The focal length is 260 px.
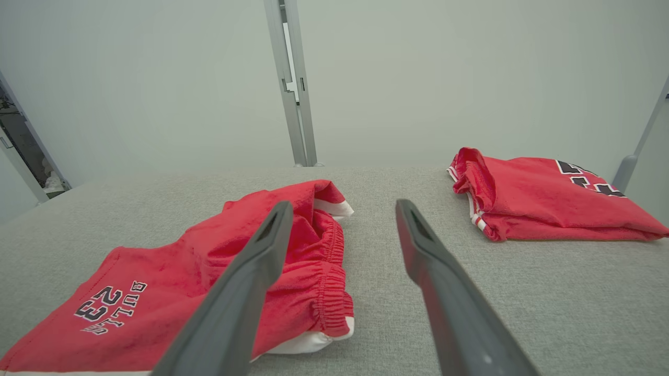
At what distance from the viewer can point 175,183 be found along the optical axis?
486 mm

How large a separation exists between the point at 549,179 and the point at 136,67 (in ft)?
3.39

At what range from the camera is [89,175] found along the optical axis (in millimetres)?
971

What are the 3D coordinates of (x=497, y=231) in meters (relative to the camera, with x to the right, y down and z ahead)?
(0.174, 0.047, 0.271)

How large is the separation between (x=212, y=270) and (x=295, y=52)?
0.65 m

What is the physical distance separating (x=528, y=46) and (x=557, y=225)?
0.57 meters

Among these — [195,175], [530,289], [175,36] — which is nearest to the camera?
[530,289]

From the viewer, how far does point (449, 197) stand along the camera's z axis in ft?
1.19

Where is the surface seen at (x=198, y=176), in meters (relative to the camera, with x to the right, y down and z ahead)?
(-0.269, -0.020, 0.510)

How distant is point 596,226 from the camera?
273mm

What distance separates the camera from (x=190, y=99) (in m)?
0.79

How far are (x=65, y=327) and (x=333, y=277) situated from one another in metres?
0.25

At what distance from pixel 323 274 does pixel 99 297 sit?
23.4 centimetres

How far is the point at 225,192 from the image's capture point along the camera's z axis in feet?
1.41

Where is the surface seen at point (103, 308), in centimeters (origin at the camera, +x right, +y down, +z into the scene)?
(-21.9, 11.5, 23.5)

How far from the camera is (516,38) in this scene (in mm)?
615

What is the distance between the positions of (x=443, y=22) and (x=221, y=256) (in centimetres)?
71.0

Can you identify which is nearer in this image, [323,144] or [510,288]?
[510,288]

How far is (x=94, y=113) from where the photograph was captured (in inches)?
33.13

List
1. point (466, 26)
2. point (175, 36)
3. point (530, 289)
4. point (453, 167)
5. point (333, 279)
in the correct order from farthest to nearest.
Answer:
point (175, 36), point (466, 26), point (453, 167), point (530, 289), point (333, 279)

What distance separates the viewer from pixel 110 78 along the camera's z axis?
77.8 cm

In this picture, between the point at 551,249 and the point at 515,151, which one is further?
the point at 515,151

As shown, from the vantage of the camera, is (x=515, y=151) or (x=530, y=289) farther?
(x=515, y=151)
